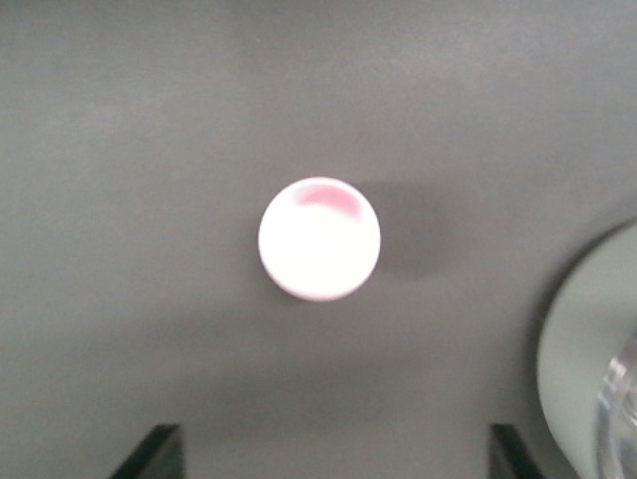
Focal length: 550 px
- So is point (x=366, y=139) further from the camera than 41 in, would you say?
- No
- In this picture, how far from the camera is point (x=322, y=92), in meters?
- ~0.414 m
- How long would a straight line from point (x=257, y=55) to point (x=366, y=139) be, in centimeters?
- ~10.1 cm
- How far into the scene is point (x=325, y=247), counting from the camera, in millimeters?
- ~416 mm
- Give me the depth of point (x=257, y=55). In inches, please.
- ~16.3 in
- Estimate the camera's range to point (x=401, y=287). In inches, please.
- ~17.1 in
